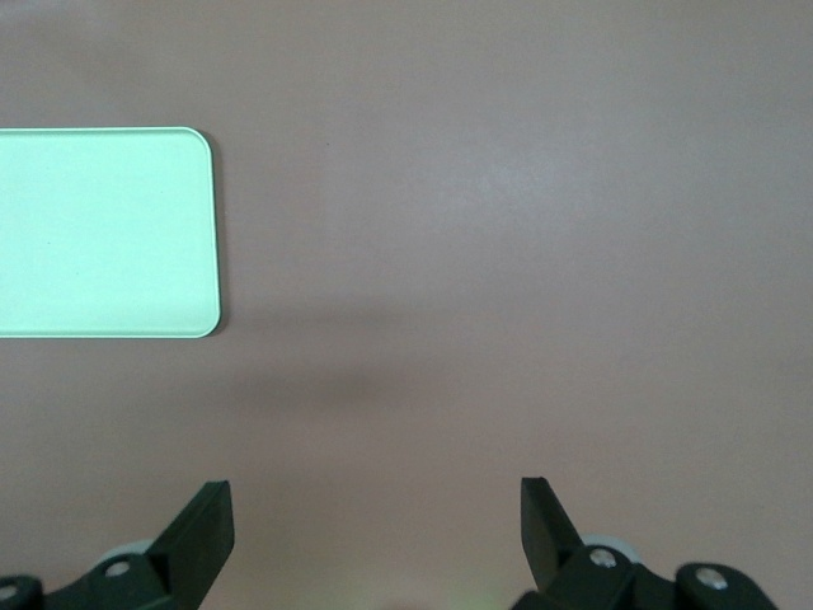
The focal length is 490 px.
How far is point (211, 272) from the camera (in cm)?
63.4
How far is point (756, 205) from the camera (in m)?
0.599
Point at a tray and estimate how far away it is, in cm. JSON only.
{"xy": [108, 247], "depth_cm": 63.4}
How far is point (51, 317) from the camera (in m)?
0.649
